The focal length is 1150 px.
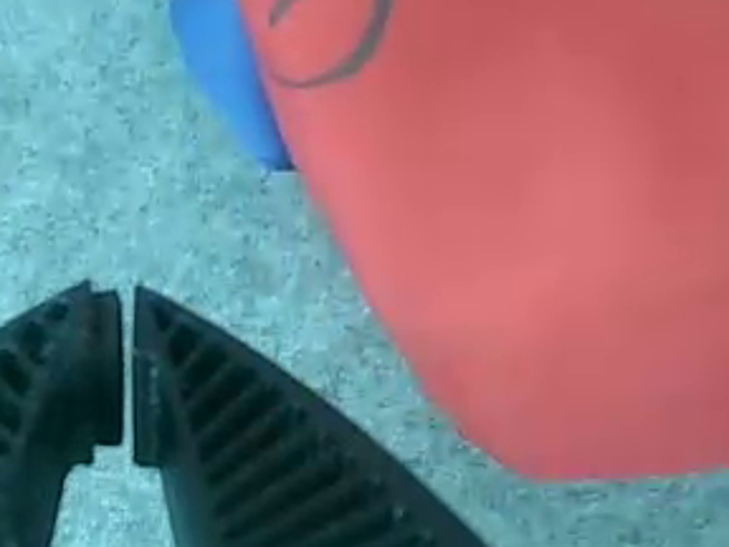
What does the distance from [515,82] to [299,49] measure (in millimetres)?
32

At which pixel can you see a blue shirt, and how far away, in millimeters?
(224, 44), 179 millimeters

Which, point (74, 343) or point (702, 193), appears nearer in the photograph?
point (74, 343)

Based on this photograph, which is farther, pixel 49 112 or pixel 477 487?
pixel 477 487

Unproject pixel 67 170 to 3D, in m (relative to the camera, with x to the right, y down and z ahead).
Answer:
(-0.055, -0.019, 0.207)

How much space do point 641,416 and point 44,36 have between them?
0.390ft

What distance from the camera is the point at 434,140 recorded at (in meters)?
0.175

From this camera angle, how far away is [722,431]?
201mm

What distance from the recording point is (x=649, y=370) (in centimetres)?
19.4

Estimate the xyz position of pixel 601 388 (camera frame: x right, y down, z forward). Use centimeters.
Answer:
(3.7, 1.8, 19.5)

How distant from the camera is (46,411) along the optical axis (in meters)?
0.109

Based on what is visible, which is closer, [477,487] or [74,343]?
[74,343]

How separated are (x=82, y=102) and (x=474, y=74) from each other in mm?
73

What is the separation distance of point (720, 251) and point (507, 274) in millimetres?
32

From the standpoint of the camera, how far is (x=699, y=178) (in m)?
0.184

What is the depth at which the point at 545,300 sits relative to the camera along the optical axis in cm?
18.7

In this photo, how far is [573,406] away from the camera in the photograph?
19.7cm

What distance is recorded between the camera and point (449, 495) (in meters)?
0.250
